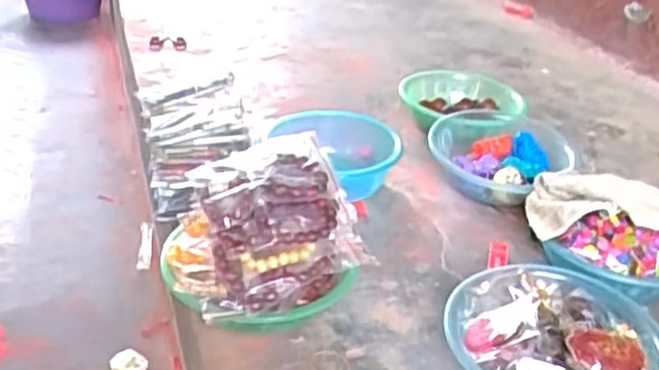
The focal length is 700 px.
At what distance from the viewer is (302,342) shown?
32.48 inches

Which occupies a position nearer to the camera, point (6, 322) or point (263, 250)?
point (263, 250)

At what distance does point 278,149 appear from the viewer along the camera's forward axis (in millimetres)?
843

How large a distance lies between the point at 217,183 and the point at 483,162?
49.9 centimetres

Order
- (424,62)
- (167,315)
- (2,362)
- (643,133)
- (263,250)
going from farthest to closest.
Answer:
1. (424,62)
2. (643,133)
3. (167,315)
4. (2,362)
5. (263,250)

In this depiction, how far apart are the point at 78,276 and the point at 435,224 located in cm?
61.8

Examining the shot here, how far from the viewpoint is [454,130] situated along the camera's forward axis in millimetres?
1207

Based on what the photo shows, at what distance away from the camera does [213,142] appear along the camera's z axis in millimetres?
1116

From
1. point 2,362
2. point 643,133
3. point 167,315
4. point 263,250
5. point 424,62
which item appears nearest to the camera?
point 263,250

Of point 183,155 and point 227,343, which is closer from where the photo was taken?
point 227,343

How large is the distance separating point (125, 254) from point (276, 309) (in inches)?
22.73

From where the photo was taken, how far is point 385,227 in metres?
1.063

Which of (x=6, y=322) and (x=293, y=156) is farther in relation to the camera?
(x=6, y=322)

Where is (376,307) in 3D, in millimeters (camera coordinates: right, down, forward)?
(59, 155, 889)

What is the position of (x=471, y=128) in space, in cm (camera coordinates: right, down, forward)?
(24.7, -9.8, 121.7)

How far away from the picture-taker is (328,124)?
1195 mm

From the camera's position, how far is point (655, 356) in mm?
747

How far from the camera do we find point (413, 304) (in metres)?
0.895

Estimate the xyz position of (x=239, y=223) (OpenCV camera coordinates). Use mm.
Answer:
(-100, 43, 778)

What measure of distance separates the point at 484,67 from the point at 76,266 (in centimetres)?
101.6

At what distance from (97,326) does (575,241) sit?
2.344 feet

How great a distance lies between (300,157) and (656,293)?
48.4 cm

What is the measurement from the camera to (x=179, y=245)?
843 mm
